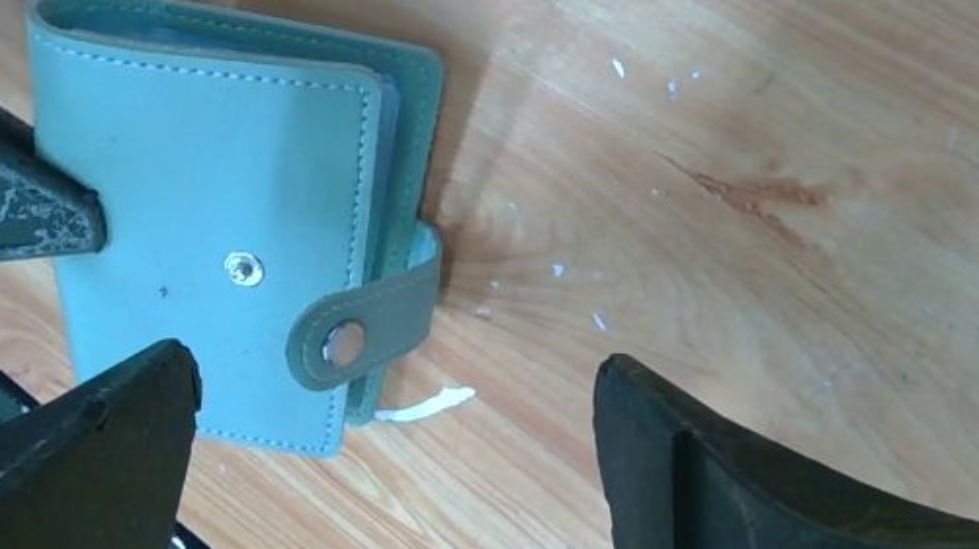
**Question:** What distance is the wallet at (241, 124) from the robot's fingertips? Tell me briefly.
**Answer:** The distance separating the wallet from the fingertips is 5.8cm.

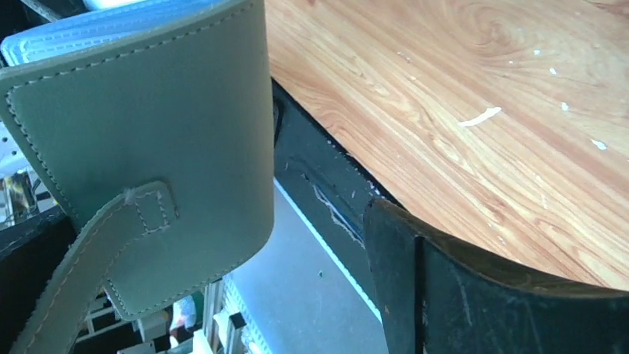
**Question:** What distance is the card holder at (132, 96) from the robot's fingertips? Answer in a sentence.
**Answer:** The distance separating the card holder at (132, 96) from the fingertips is 6.5cm.

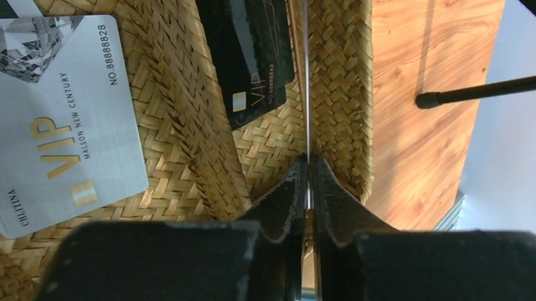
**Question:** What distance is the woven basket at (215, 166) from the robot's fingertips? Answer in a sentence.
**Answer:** The distance separating the woven basket from the fingertips is 4.3cm.

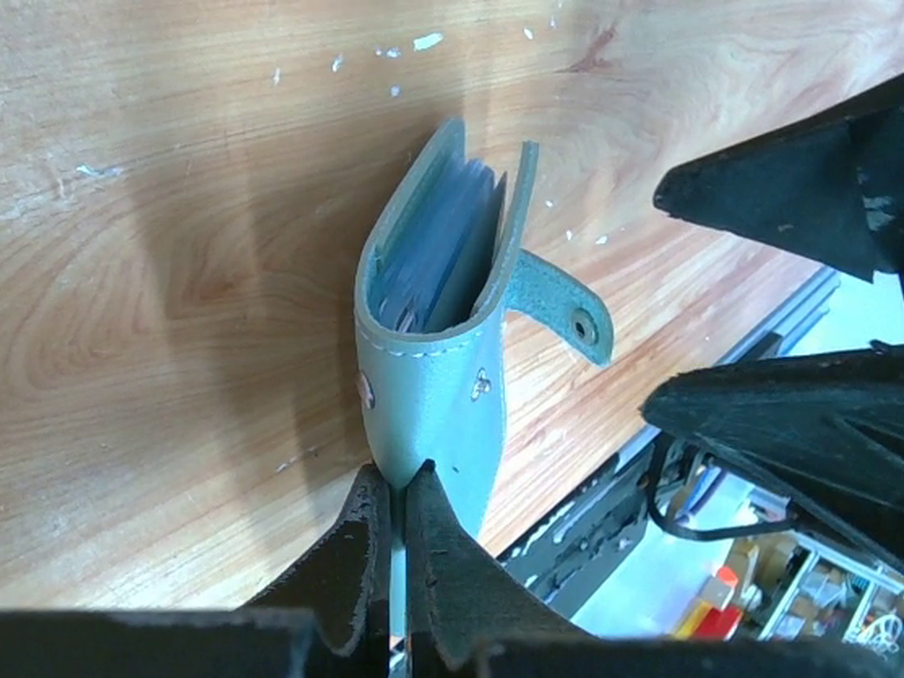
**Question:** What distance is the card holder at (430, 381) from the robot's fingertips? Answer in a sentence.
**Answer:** The distance separating the card holder from the fingertips is 3.6cm.

